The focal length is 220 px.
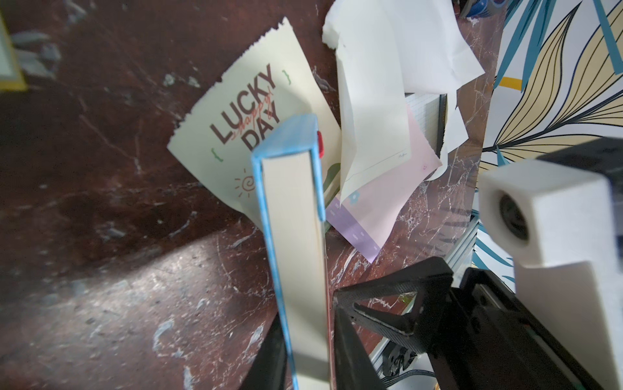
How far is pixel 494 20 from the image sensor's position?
1.067 ft

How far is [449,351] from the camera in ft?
0.467

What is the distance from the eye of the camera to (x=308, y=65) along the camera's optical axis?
13.4 cm

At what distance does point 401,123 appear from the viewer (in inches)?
6.85

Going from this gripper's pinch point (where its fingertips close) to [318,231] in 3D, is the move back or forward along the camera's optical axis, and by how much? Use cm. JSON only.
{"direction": "back", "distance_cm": 3.3}

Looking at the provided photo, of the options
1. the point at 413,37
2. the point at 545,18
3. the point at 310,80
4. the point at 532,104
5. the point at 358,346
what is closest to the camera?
the point at 358,346

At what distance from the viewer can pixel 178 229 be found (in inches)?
4.27

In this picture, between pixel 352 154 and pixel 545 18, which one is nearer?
pixel 352 154

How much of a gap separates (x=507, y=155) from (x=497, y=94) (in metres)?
0.121

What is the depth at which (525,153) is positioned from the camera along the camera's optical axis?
1.452ft

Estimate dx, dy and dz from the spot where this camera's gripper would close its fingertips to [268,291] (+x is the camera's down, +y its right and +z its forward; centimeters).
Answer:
(1.4, -3.0, 6.0)

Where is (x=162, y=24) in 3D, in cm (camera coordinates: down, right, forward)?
(-6.4, -6.0, 8.8)

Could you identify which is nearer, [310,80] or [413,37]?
[310,80]

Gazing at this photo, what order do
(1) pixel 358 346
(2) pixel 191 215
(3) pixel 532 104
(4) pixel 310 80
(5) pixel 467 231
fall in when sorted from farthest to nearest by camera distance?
(5) pixel 467 231, (3) pixel 532 104, (4) pixel 310 80, (2) pixel 191 215, (1) pixel 358 346

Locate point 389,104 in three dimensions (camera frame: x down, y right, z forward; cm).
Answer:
(-6.3, 6.0, 16.5)

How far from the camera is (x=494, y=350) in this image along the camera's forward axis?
0.107 meters

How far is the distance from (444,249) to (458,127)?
223 millimetres

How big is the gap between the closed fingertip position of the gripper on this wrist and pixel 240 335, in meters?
0.081

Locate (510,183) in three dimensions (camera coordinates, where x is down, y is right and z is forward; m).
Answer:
(-0.004, 0.078, 0.085)

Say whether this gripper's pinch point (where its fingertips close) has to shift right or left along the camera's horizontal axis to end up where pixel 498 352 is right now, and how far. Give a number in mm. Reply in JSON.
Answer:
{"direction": "right", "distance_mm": 90}

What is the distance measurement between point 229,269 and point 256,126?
81 mm

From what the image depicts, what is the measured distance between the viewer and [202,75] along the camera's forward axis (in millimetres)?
101

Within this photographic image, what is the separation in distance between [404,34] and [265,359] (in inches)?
8.07

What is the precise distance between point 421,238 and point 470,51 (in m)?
0.224

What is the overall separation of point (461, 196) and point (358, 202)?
341 mm

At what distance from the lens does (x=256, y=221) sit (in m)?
0.136

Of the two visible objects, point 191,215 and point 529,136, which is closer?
point 191,215
